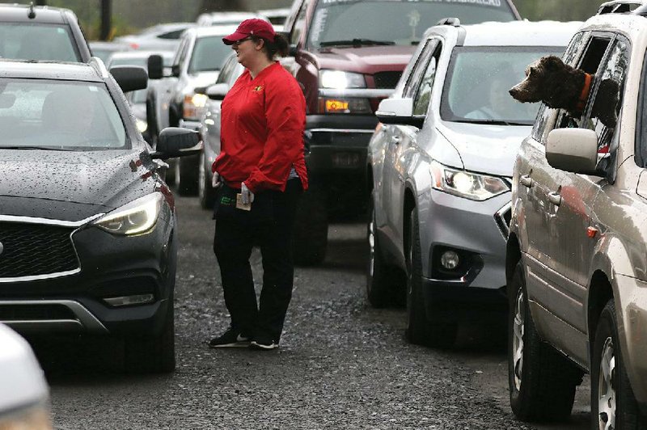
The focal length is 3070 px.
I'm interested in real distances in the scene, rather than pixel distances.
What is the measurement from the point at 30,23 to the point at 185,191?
12.6 m

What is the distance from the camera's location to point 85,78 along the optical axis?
698 inches

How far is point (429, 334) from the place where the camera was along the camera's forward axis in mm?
17234

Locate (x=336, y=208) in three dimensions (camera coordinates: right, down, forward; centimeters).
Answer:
(13, -7, 3169)

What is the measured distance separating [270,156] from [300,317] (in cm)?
341

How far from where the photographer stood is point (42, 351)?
16953 millimetres

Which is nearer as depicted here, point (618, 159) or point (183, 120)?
point (618, 159)

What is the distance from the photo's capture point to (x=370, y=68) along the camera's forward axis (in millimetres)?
24266

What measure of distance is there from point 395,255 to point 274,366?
289 centimetres

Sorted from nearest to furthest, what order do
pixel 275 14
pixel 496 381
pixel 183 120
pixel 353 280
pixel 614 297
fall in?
pixel 614 297
pixel 496 381
pixel 353 280
pixel 183 120
pixel 275 14

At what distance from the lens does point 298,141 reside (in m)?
16.8

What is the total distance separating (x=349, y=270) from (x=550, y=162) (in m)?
14.0

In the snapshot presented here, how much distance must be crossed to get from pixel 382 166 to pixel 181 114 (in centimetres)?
1773

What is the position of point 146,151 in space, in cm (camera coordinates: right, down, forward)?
(-97, -35, 1692)

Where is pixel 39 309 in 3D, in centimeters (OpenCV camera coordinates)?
(-132, 44, 1427)

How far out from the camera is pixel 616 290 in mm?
9508

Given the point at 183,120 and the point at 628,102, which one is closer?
the point at 628,102

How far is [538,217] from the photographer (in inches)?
498

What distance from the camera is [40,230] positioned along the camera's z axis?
1424cm

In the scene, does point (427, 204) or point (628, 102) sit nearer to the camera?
point (628, 102)

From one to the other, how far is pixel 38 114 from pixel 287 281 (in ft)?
5.71

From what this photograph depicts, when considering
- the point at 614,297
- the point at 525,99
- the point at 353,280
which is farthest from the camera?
the point at 353,280

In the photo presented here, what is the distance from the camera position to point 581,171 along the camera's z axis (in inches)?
417
